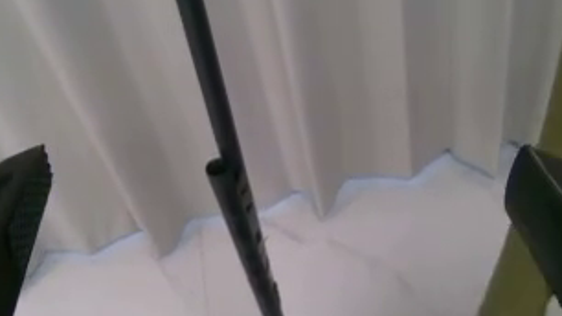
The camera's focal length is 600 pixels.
the spot at column 136, row 96 depth:
1.22 meters
straight-line distance the spot at column 412, row 87 to the spot at column 162, row 98:
0.52 meters
distance camera to the spot at column 232, row 138:
0.52 meters
the spot at column 469, row 114 depth from viewpoint:
1.37 meters
the spot at column 427, row 309 distance from viewpoint:
1.22 meters
the spot at column 162, row 98 depth:
1.23 meters
the spot at column 412, row 87 depth value:
1.28 meters
